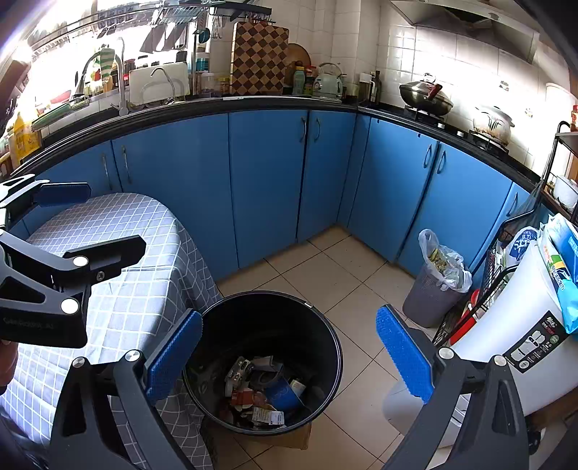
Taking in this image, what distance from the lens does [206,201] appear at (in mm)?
739

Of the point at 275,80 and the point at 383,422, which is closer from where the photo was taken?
the point at 383,422

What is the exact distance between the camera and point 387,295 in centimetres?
104.1

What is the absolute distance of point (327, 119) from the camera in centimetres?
87.5

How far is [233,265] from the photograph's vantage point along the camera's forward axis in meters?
1.016

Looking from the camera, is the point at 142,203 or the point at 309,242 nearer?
the point at 142,203

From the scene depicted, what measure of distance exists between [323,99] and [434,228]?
92.9cm

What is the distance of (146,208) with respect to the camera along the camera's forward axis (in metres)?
0.392

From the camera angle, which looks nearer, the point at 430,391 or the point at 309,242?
the point at 430,391

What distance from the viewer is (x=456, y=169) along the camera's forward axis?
713 millimetres

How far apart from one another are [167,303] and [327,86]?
136.4cm

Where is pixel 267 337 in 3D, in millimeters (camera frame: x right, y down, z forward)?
(-43, 182, 416)

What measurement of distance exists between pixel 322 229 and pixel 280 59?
1043mm

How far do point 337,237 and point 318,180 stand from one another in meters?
0.435

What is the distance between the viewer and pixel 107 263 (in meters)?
0.084

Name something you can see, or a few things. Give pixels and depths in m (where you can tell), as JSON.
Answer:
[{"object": "plastic liner", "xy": [456, 278], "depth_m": 0.705}, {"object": "black round trash bin", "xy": [325, 325], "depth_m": 0.309}, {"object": "white appliance", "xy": [523, 344]}, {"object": "grey checked cloth", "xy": [119, 289], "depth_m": 0.238}]

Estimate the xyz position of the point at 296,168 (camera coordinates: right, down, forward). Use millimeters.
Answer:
(35, -340, 937)

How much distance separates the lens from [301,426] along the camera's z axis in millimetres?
195
